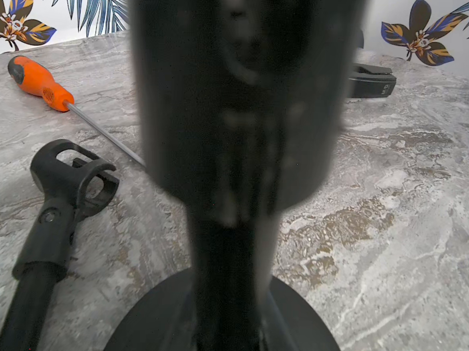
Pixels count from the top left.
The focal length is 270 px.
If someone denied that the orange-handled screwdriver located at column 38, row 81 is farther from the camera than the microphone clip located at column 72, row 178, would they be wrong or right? Wrong
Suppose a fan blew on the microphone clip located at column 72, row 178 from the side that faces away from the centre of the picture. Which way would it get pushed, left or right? Right
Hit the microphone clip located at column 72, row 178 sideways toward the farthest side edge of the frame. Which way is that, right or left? Right
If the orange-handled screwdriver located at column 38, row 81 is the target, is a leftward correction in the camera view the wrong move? No
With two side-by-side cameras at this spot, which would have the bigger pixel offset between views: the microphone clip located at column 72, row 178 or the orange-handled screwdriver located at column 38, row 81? The microphone clip
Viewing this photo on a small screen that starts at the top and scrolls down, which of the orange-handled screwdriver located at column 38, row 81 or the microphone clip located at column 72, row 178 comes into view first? The orange-handled screwdriver
